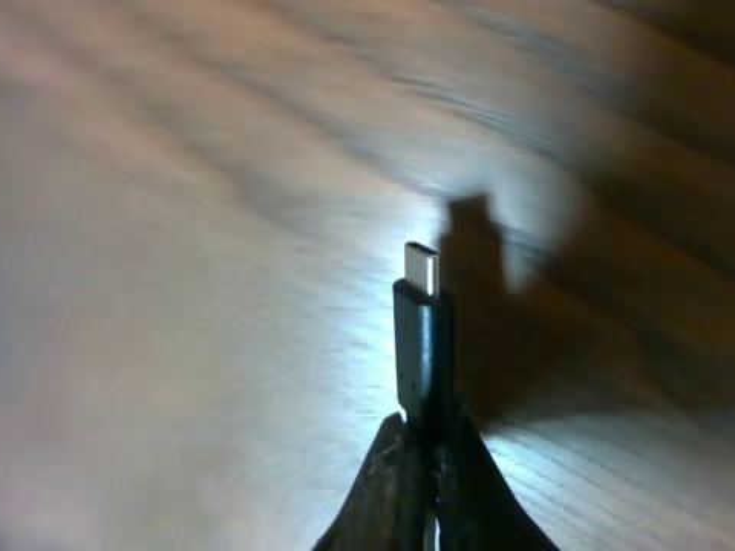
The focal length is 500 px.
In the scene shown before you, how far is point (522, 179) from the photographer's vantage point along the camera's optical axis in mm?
73

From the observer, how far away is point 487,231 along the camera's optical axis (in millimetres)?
78

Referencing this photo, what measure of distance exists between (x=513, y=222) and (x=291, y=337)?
0.181ft

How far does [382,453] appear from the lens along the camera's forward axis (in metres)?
0.078

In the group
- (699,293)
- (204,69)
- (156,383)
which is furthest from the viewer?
(156,383)

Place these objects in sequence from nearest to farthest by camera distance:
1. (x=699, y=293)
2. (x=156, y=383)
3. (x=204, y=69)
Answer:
(x=699, y=293), (x=204, y=69), (x=156, y=383)

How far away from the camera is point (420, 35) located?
0.071 m

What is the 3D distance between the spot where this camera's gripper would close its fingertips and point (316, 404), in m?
0.028

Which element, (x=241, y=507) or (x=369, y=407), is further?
(x=241, y=507)

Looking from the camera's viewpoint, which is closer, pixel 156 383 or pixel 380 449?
pixel 380 449

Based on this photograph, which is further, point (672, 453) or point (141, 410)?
point (141, 410)

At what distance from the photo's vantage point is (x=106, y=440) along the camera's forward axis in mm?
165

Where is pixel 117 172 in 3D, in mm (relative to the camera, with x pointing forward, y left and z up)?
(112, 54, 22)

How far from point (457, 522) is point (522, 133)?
0.174ft

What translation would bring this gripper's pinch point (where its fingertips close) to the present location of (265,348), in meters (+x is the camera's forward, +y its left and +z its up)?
(0.019, 0.031, 0.018)

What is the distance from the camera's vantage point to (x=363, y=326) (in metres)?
0.098

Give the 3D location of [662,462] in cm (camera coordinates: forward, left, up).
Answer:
(8.0, -5.0, -3.2)

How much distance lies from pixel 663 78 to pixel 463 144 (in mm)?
28

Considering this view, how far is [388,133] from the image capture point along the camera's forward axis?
0.261 feet

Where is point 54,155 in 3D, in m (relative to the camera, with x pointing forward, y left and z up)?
(0.120, 0.071, 0.028)

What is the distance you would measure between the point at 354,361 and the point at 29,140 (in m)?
0.092

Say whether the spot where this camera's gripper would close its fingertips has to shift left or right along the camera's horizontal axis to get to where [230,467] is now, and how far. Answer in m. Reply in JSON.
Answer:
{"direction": "left", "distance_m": 0.046}

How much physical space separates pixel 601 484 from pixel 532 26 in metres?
0.078

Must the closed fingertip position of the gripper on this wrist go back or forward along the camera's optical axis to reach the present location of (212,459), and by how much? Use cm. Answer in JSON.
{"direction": "forward", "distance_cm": 4.8}

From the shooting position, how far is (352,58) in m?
0.077

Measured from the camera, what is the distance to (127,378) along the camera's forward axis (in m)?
0.144

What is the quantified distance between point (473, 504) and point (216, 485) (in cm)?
10.7
